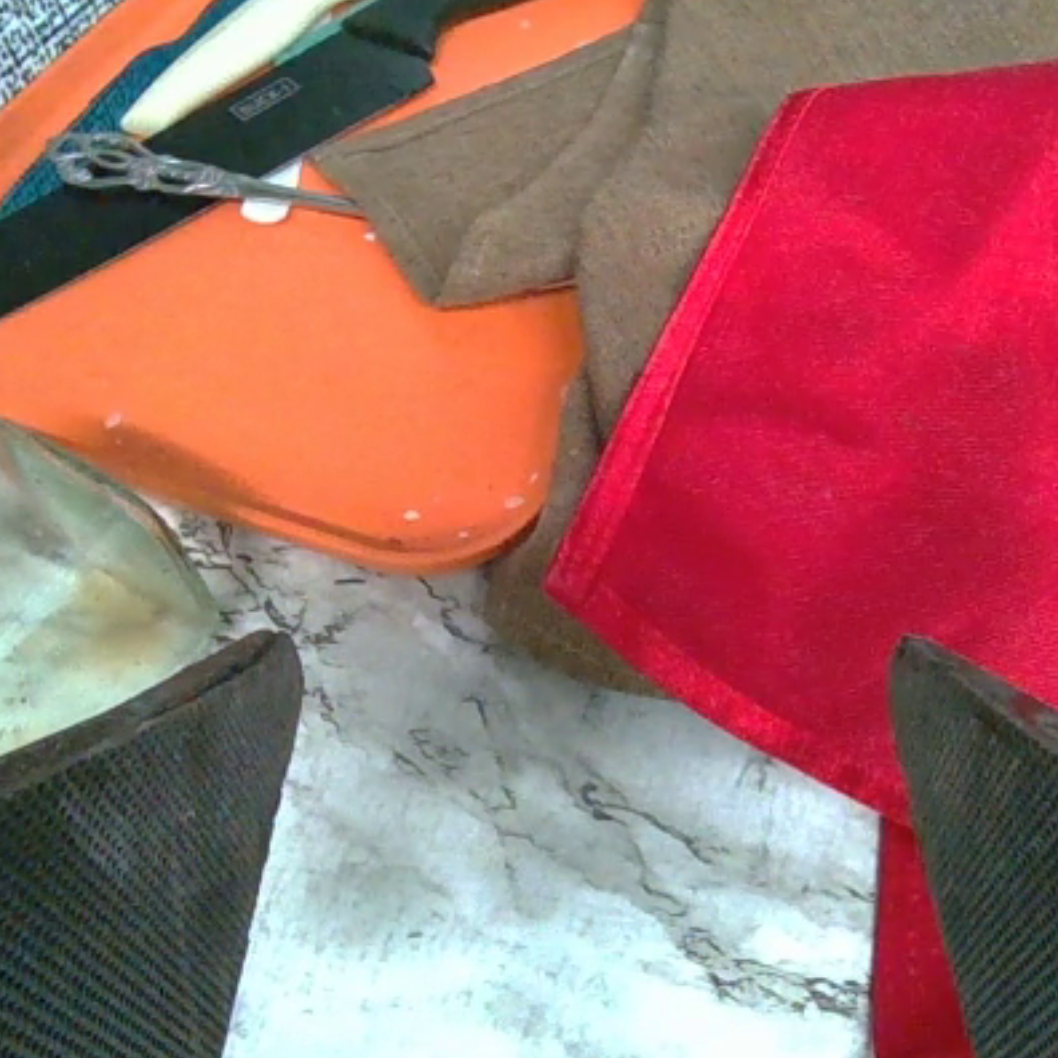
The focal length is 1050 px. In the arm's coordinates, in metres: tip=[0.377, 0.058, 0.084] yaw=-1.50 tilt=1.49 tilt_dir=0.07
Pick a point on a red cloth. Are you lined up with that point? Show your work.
Red cloth: pixel (1048, 372)
Spot straight below the gripper: (563, 842)
Gap right in the image: about 0.107 m
Gap up in the image: about 0.091 m
Image right, in the arm's axes = (cos(yaw), sin(yaw)) = (cos(-1.50), sin(-1.50)) = (0.071, -0.997)
Image up, in the arm's axes = (-sin(yaw), cos(yaw)) = (0.997, 0.071)
Move = gap right * image right + gap up * image up = 0.107 * (0.071, -0.997) + 0.091 * (0.997, 0.071) = (0.098, -0.100) m
Goal = tip + move = (0.377, 0.058) + (0.098, -0.100) = (0.475, -0.042) m
Distance to move = sqrt(0.098^2 + (-0.100)^2) = 0.140 m
Lined up (within 0.02 m)? 0.140 >= 0.02, so no
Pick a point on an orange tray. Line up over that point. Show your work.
Orange tray: pixel (260, 378)
Spot straight below the gripper: (563, 842)
Gap right in the image: about -0.084 m
Gap up in the image: about 0.122 m
Image right, in the arm's axes = (cos(yaw), sin(yaw)) = (cos(-1.50), sin(-1.50)) = (0.071, -0.997)
Image up, in the arm's axes = (-sin(yaw), cos(yaw)) = (0.997, 0.071)
Move = gap right * image right + gap up * image up = -0.084 * (0.071, -0.997) + 0.122 * (0.997, 0.071) = (0.116, 0.092) m
Goal = tip + move = (0.377, 0.058) + (0.116, 0.092) = (0.493, 0.150) m
Distance to move = sqrt(0.116^2 + 0.092^2) = 0.148 m
Lined up before moving (within 0.02 m)? 0.148 >= 0.02, so no
